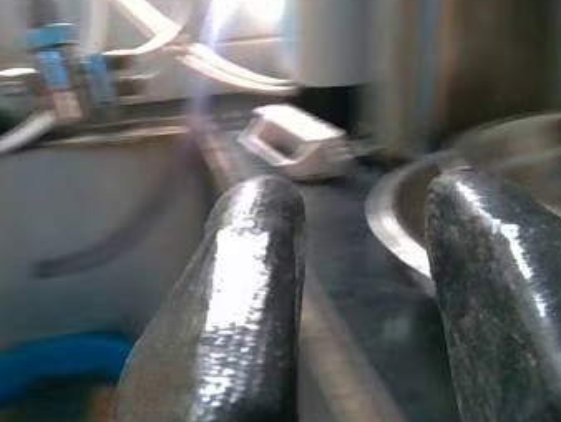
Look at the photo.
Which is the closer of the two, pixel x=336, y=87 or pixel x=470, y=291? Pixel x=470, y=291
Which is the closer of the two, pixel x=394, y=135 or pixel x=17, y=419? Pixel x=394, y=135
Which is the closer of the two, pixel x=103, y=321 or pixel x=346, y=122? Pixel x=346, y=122
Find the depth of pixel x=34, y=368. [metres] 0.514 m
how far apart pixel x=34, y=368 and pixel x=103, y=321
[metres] 0.064 m
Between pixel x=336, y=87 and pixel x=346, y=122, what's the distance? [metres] 0.026 m
